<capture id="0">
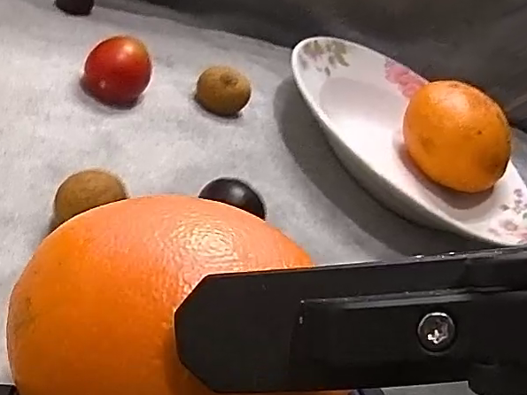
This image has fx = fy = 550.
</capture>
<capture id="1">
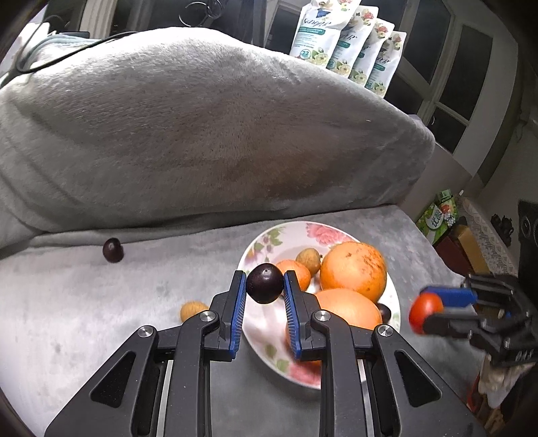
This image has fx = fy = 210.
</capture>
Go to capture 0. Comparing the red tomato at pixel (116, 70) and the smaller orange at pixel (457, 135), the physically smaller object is the red tomato.
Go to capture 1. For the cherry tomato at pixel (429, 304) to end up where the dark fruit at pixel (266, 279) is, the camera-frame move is 12.0cm to the left, 2.7cm up and 0.9cm forward.
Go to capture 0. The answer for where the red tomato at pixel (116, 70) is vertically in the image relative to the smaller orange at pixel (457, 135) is up.
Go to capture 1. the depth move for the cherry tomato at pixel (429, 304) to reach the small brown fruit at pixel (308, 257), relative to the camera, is farther
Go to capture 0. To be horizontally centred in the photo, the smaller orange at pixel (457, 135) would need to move left.
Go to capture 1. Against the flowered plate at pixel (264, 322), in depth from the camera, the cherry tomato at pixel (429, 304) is closer.
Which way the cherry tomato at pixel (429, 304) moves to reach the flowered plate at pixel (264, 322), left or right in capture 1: left.
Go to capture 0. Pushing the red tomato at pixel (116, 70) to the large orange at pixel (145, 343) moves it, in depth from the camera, closer
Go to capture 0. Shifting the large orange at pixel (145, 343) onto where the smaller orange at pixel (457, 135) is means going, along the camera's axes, 16.2cm to the right, 8.2cm up and 18.8cm forward.
